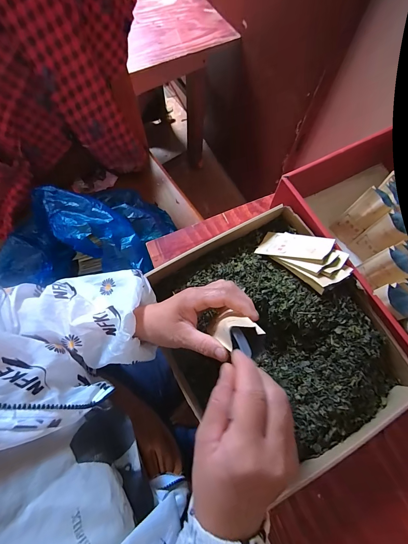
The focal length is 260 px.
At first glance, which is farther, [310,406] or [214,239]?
[214,239]

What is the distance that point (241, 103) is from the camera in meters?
0.994

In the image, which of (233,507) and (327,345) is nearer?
(233,507)

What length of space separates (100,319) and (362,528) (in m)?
0.455

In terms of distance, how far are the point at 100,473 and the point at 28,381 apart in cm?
10.4

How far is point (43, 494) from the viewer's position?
19.9cm

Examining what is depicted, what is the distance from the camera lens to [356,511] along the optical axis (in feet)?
1.203

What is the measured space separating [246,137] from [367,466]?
1060 mm

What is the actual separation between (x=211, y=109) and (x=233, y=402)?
1192mm

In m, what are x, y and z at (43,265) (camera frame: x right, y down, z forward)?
(-0.338, -0.013, 0.557)

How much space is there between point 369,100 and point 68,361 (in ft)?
4.623

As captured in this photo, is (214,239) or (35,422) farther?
(214,239)

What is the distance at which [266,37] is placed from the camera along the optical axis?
75.2 centimetres

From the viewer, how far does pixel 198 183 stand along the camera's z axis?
1307 millimetres

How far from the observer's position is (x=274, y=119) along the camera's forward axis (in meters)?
0.916

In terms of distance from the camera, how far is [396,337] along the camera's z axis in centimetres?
36.4

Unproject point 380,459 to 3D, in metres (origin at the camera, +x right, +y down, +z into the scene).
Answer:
(0.259, 0.276, 0.389)

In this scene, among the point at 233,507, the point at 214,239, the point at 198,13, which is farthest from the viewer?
the point at 198,13

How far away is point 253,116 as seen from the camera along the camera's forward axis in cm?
98.1

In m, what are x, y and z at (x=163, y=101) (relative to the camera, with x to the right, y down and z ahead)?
(-0.203, -0.856, 1.323)

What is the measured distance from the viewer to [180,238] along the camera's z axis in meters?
0.502

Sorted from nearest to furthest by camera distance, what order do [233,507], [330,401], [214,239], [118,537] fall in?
[233,507] < [118,537] < [330,401] < [214,239]

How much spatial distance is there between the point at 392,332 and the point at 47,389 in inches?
16.76
